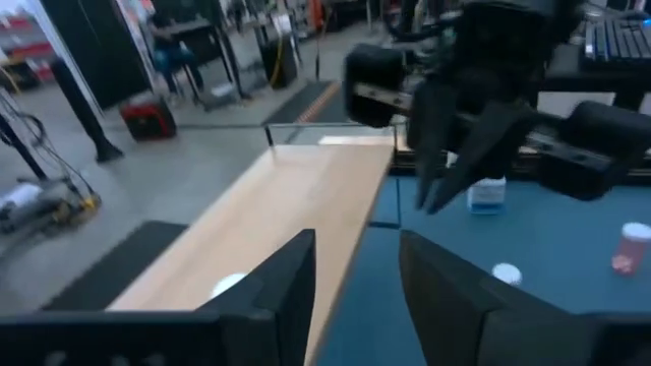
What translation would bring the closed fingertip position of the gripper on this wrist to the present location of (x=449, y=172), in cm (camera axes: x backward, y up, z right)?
(-8.3, 2.7, 6.1)

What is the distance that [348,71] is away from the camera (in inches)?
9.60

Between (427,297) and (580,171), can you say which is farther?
(580,171)

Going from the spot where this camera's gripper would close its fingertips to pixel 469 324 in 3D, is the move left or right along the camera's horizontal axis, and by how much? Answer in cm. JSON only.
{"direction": "right", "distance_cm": 1.7}

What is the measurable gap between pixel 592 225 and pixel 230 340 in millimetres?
588

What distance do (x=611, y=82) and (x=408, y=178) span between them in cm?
57.6

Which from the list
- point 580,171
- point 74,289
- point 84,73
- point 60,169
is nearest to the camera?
point 580,171

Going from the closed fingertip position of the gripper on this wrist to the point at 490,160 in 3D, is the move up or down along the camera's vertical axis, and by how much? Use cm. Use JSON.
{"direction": "up", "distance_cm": 3.6}

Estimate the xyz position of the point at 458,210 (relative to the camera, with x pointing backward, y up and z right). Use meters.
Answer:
(-0.546, -0.041, 0.216)

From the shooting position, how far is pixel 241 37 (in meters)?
4.415

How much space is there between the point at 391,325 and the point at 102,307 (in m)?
1.815

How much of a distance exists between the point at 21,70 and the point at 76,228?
3.160 meters

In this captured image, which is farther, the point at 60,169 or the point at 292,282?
the point at 60,169

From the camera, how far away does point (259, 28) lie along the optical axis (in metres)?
4.220

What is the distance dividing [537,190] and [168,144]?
3552 millimetres

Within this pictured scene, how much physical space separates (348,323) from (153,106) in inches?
144.14

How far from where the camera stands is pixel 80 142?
12.314ft

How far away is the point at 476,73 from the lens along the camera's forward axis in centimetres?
21.5

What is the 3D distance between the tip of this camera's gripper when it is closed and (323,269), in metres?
0.188

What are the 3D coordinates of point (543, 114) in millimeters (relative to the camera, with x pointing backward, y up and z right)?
(-199, 44, 131)

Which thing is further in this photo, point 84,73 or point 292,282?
point 84,73

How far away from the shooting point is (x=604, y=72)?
0.775 metres

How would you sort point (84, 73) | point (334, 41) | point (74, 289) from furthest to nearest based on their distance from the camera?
point (334, 41) > point (84, 73) > point (74, 289)

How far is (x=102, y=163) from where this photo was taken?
330.4 cm

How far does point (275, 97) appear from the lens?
4131mm

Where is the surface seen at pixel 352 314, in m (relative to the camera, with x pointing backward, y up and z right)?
(-0.416, -0.163, 0.030)

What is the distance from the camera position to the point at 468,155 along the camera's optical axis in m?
0.196
